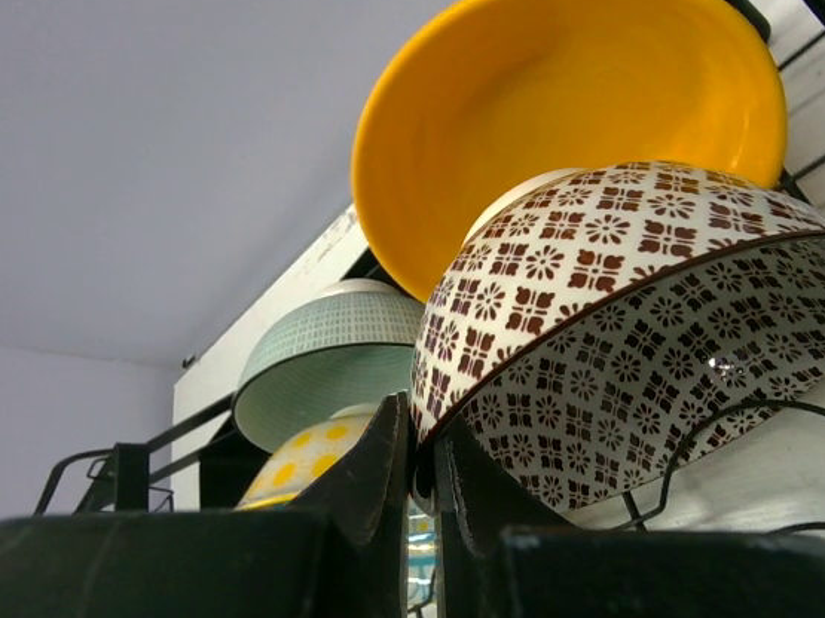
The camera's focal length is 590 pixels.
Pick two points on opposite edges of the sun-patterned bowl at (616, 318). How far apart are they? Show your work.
Physical span ≈ 7.8 cm
Edges: (418, 435), (812, 208)
Span in pixels = √((812 - 418)² + (435 - 208)²) = 455 px
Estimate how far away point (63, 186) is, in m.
0.420
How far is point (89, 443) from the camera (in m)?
0.665
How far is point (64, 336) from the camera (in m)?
0.637
